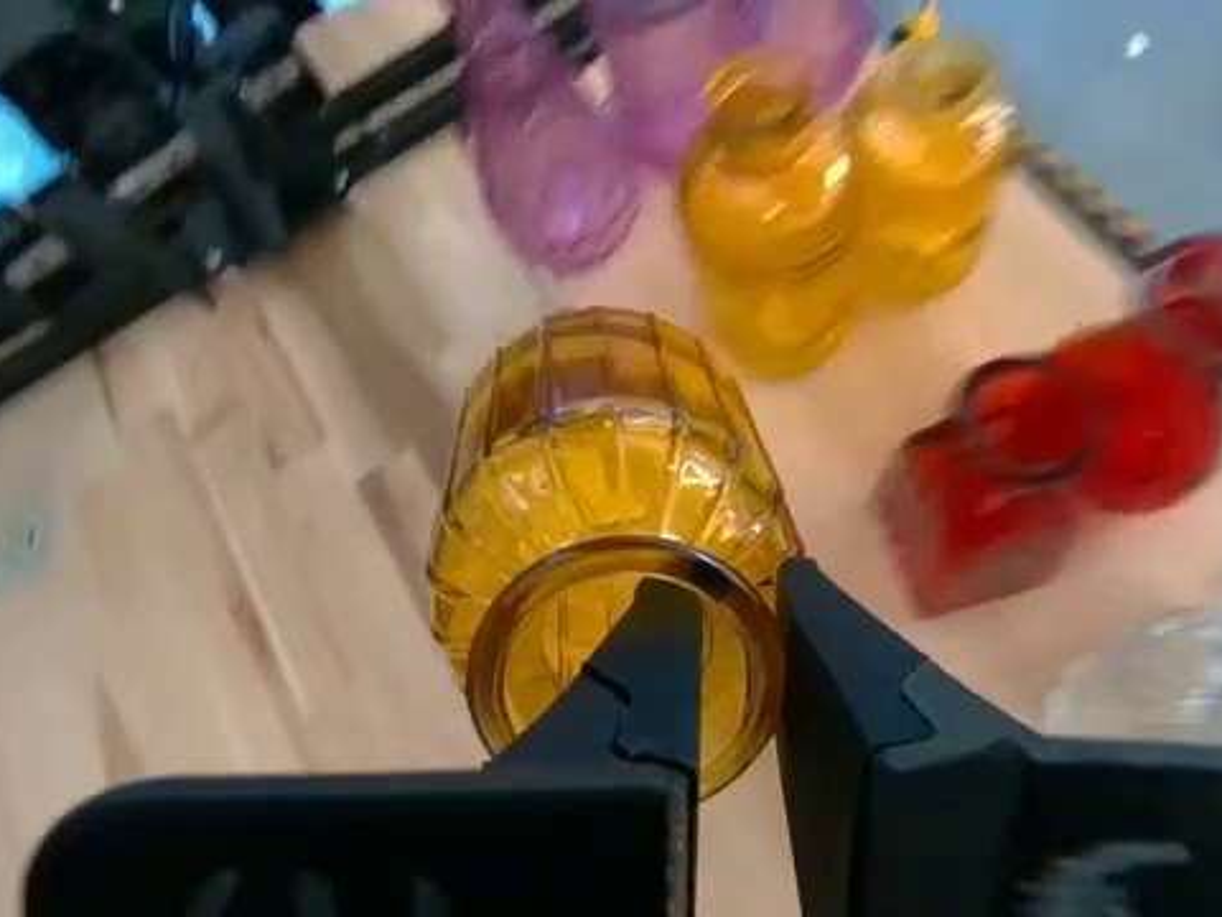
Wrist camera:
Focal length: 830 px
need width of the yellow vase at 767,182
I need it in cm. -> 5.8 cm.
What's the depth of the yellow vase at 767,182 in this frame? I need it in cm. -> 27.1 cm.
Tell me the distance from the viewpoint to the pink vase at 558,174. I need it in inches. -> 15.8 in.
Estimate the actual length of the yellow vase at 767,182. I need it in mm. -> 119 mm.
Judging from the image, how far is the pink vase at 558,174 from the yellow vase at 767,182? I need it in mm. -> 161 mm.
